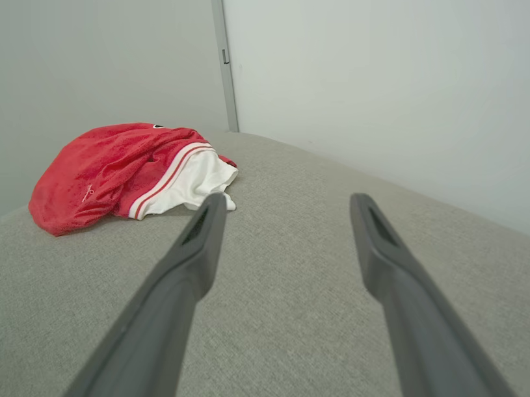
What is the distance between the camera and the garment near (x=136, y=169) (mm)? 400 millimeters
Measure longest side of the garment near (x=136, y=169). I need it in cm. 24.9 centimeters
